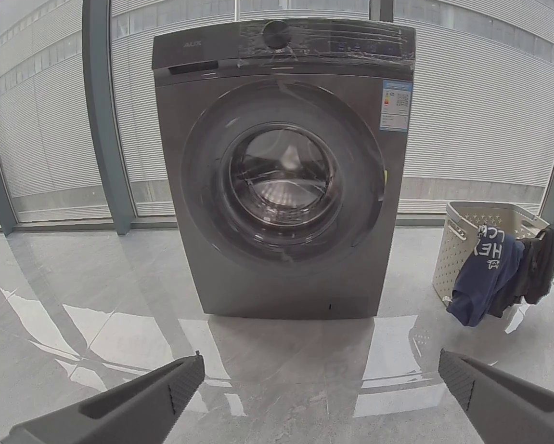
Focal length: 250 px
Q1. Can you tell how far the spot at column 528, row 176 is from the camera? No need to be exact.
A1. 1195 mm.

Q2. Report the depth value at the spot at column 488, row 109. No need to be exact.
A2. 1078 mm.

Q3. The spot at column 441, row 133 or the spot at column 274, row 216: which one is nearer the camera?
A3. The spot at column 274, row 216.

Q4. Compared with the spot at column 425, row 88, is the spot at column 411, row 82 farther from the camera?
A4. No.

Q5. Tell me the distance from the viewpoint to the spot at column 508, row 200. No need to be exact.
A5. 1290 mm.

